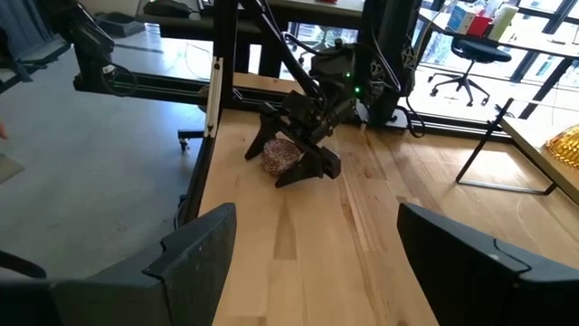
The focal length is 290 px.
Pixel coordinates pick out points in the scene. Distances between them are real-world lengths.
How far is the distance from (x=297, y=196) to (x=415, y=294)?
21.0cm

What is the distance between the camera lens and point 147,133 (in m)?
1.787

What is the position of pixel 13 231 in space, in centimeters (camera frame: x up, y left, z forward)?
(-27.7, 114.4, 117.1)

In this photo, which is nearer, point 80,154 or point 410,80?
point 410,80

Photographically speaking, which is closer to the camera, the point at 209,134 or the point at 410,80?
the point at 209,134

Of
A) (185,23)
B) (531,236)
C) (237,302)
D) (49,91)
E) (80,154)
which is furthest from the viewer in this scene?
(49,91)

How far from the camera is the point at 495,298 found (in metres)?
0.063

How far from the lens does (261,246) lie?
37.8 cm

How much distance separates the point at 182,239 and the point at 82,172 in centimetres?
174.7

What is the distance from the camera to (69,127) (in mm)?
1716

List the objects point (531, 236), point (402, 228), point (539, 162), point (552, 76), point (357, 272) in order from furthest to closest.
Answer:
point (552, 76) → point (531, 236) → point (539, 162) → point (357, 272) → point (402, 228)

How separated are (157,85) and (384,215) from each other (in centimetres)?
52.2

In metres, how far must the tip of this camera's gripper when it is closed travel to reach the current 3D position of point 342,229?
0.331

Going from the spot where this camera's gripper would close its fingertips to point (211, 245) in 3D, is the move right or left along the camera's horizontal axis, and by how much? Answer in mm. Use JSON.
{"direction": "left", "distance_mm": 34}

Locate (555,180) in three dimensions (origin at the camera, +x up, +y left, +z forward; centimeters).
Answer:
(-2.4, -34.7, 38.6)

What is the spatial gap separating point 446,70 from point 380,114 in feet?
10.656

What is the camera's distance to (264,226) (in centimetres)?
40.3

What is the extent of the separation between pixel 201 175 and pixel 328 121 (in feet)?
0.730

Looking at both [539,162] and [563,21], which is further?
[563,21]

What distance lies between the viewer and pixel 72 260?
1123 millimetres

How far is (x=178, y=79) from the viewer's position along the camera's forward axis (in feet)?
2.083

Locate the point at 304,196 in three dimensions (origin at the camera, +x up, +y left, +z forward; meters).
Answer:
(-0.053, -0.015, 0.462)

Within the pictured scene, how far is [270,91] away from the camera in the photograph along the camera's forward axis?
26.79 inches

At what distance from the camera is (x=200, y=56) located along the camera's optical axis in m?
2.842

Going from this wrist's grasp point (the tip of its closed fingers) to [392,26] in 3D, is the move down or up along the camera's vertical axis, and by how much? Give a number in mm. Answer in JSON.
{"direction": "up", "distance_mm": 265}

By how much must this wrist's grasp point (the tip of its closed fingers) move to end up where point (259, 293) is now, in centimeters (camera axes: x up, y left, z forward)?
(-13.0, 5.1, 22.1)

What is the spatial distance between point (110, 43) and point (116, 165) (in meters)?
1.182
